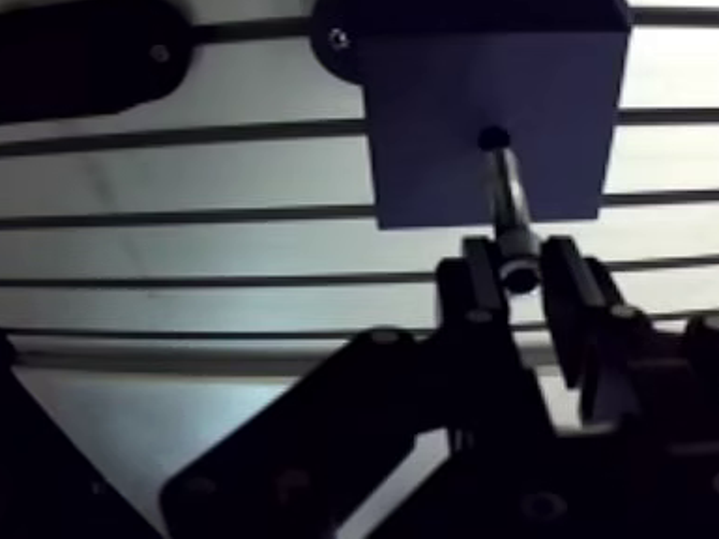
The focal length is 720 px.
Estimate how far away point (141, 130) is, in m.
0.30
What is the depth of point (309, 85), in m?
0.28
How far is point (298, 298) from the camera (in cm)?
38.1
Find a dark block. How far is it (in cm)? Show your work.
Pixel: (493, 17)
Edge pixels: (362, 80), (623, 74)
Size in pixels = √((623 - 362)² + (80 - 74)²) = 261 px
True size ≈ 7.3 cm
Depth = focal length · true size / size in pixels = 720 · 7.3 / 261 = 20.1 cm
